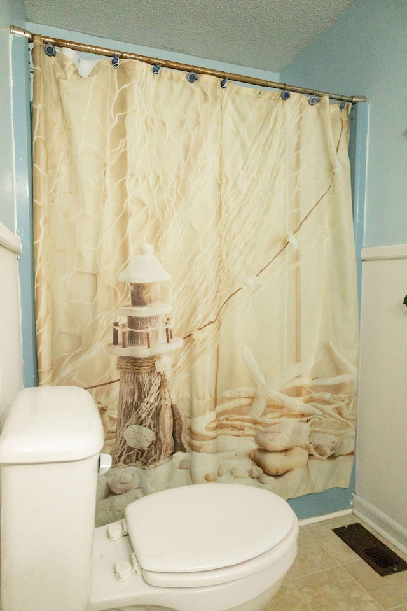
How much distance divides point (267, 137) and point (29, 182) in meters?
0.88

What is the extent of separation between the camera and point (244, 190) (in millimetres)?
1423

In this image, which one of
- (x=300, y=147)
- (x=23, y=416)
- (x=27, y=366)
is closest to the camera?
(x=23, y=416)

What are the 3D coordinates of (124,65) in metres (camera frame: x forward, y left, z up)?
(1.25, 0.27, 0.81)

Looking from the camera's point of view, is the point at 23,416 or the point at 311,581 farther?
the point at 311,581

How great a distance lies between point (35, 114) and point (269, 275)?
0.98m

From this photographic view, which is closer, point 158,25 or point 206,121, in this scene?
point 206,121

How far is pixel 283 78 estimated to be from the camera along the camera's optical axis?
6.57 ft

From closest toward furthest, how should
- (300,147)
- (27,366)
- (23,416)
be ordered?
(23,416)
(27,366)
(300,147)

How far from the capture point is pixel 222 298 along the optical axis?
1436mm

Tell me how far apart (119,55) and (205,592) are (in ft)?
5.06

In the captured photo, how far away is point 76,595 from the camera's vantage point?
72 centimetres

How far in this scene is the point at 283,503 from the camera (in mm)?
1018

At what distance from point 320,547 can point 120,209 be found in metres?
1.52

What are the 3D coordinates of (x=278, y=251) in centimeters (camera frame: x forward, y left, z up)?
(148, -30, 21)

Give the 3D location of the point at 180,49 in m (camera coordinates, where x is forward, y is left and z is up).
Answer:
(1.80, 0.11, 1.24)

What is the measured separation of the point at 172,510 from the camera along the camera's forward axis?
975mm

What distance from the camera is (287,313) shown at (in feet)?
5.00

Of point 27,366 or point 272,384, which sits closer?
point 27,366

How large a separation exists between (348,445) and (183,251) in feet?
3.66

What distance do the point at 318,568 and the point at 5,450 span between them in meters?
1.28

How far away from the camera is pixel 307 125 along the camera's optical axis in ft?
4.84

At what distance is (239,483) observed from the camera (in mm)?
1517
